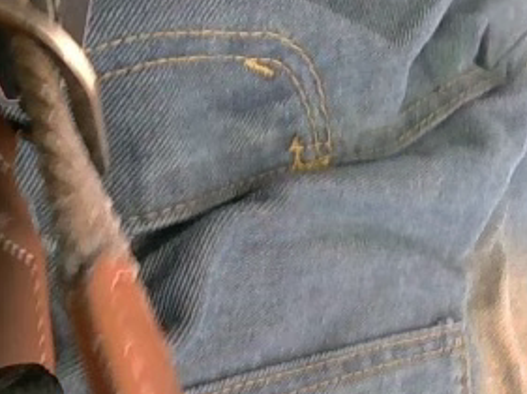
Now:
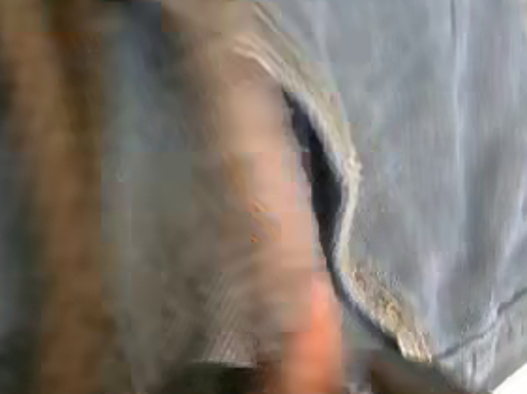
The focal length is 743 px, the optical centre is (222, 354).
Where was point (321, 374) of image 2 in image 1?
out of view
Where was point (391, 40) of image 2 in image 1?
out of view
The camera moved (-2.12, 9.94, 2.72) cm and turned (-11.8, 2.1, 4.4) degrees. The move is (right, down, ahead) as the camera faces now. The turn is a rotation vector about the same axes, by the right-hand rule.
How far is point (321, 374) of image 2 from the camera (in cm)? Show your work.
Same point in image 1: out of view, so can't triangulate
Estimated depth ≈ 9.5 cm
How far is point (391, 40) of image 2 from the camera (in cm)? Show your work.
Same point in image 1: out of view, so can't triangulate
Estimated depth ≈ 19.7 cm
